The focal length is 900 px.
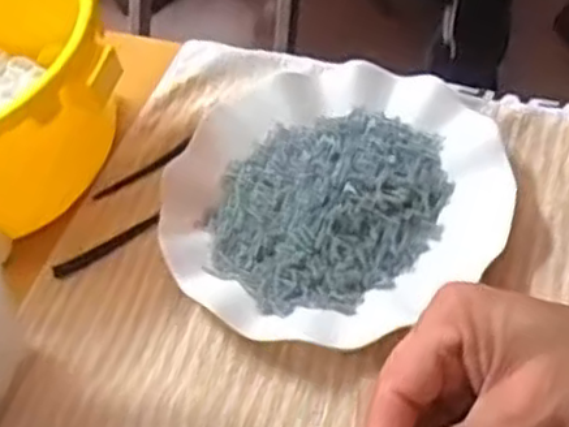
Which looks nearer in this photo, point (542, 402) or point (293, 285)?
point (542, 402)

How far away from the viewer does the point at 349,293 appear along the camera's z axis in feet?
1.468

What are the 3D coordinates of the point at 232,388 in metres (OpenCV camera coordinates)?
(-0.025, 0.083, 0.437)

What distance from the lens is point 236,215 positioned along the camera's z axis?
0.479 metres

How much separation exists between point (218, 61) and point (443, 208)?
191 millimetres

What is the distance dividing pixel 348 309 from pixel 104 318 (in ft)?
0.422

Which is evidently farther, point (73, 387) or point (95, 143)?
point (95, 143)

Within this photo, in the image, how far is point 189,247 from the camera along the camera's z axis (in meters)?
0.473

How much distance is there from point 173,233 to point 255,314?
0.219ft

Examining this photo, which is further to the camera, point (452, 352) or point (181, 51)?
point (181, 51)

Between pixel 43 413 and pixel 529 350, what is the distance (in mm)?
236

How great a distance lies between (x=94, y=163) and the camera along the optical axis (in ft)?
1.761

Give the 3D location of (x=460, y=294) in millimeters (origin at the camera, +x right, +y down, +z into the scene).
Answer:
(68, 31, 349)

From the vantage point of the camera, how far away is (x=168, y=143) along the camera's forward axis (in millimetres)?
534

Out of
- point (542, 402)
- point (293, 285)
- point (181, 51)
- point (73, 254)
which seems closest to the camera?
point (542, 402)

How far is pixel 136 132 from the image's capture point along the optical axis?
0.556m

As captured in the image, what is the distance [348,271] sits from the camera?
0.452 metres

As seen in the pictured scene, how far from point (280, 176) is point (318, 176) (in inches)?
0.85

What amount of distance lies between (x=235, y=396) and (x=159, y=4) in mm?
1186

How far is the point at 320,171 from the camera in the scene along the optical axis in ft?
1.574

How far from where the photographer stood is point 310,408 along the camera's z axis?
1.400 feet

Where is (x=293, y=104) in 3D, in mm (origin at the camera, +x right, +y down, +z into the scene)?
(5, -64, 531)

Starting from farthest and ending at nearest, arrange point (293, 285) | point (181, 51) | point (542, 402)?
point (181, 51) > point (293, 285) > point (542, 402)
